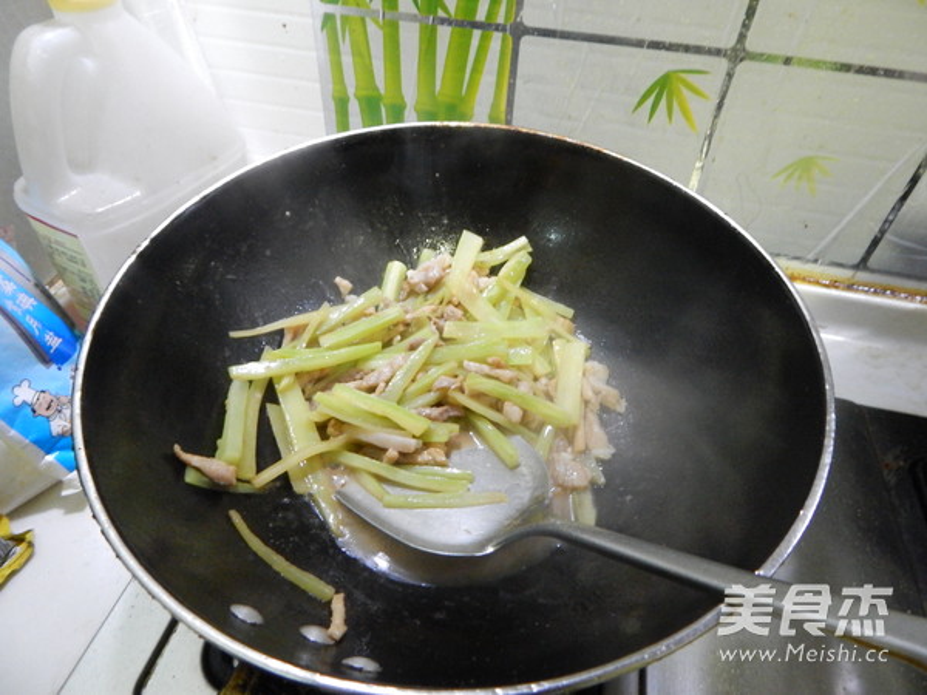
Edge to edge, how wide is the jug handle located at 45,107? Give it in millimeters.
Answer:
~29 mm
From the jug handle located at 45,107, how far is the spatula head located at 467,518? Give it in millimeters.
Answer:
~309 mm
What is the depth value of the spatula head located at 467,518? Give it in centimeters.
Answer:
~34.7 cm
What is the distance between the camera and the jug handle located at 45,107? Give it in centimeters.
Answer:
~40.5 cm
